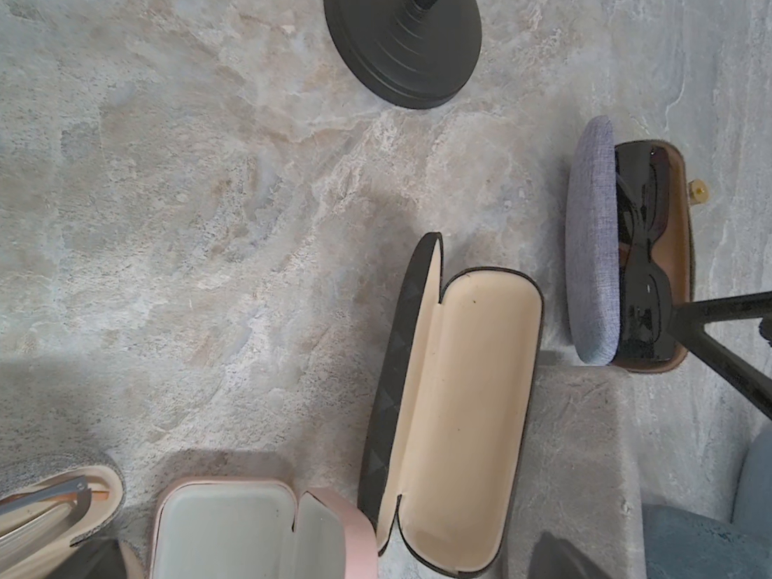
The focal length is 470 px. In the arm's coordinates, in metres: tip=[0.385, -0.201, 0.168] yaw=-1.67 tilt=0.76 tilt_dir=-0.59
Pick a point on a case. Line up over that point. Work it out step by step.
Case: pixel (458, 368)
Going straight down, the gripper lands at: (203, 454)
Gap right in the image ≈ 0.149 m
Gap up in the image ≈ 0.040 m
Image right, in the arm's axes = (cos(yaw), sin(yaw)) = (cos(-1.67), sin(-1.67)) = (-0.099, -0.995)
Image up, in the arm's axes = (-sin(yaw), cos(yaw)) = (0.995, -0.099)
Move = gap right × image right + gap up × image up = 0.149 × (-0.099, -0.995) + 0.040 × (0.995, -0.099) = (0.025, -0.152) m
Goal = tip + move = (0.385, -0.201) + (0.025, -0.152) = (0.410, -0.353) m
Length of the move = √(0.025² + (-0.152)²) = 0.154 m
Lined up before the move (within 0.02 m)? 0.154 ≥ 0.02, so no
